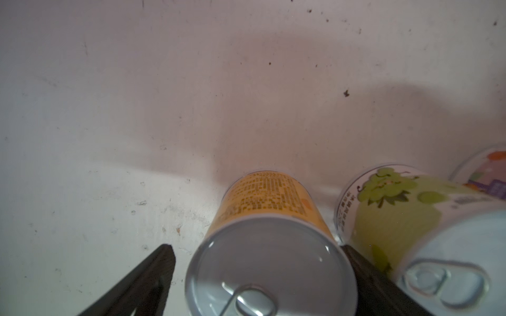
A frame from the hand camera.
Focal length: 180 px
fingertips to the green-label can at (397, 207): 7.6 cm
